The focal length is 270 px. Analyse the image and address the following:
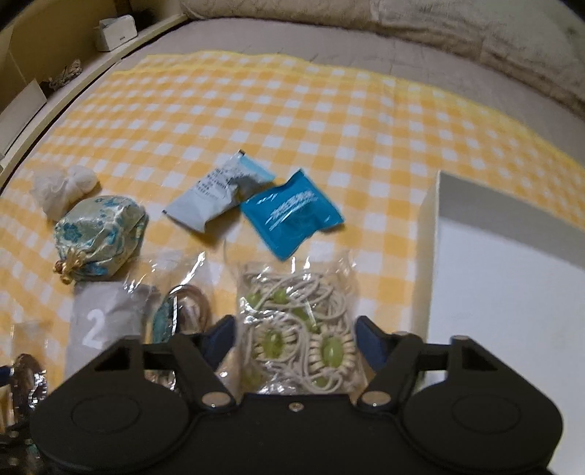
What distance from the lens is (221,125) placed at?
289mm

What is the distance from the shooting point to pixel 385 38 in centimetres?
46.1

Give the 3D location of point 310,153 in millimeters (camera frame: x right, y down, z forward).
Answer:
(11, -103, 267)

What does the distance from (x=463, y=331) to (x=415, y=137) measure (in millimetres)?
222

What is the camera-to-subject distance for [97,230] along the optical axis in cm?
17.0

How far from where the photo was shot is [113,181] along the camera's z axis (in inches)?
9.58

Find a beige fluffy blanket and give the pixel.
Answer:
(402, 22)

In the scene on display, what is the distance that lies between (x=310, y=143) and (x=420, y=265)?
0.173 m

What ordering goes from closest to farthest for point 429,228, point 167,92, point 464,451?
point 464,451 → point 429,228 → point 167,92

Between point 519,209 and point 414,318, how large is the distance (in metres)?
0.141

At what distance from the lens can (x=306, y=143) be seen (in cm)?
27.5

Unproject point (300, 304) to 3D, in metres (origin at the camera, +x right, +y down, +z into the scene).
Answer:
(0.000, 0.027, 0.147)

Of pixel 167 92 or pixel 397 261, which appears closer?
pixel 397 261

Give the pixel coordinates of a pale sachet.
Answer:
(219, 192)

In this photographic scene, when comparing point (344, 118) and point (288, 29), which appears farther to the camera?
point (288, 29)

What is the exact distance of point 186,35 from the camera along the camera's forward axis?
18.25 inches

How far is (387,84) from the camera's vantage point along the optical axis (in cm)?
33.1

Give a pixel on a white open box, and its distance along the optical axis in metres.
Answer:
(512, 292), 0.184 metres

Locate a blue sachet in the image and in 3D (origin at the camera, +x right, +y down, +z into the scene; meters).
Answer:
[292, 214], at (-0.005, -0.031, 0.213)

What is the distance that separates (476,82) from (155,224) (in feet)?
1.941

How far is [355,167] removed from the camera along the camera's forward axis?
0.257 metres

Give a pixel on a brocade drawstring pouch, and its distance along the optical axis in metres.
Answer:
(102,234), 0.171 metres
